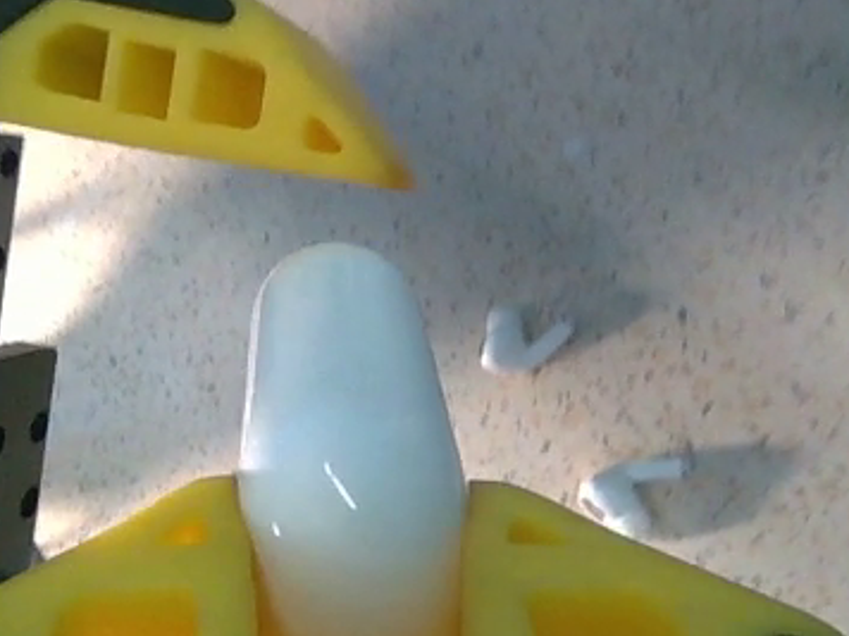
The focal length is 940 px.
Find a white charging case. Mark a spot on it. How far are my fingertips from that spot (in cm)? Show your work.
Where the fingertips would meet: at (363, 539), depth: about 9.3 cm
White charging case: at (342, 375), depth: about 9.0 cm
Ahead = object depth - fingertip depth = 9.0 - 9.3 = -0.3 cm
Right of the fingertips: about -0.2 cm
Down from the fingertips: about -1.7 cm
Total distance = sqrt(ahead^2 + right^2 + down^2) = sqrt((-0.3)^2 + (-0.2)^2 + (-1.7)^2) = 1.7 cm
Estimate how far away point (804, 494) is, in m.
0.25
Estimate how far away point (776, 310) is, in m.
0.27
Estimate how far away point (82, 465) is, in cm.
43.0
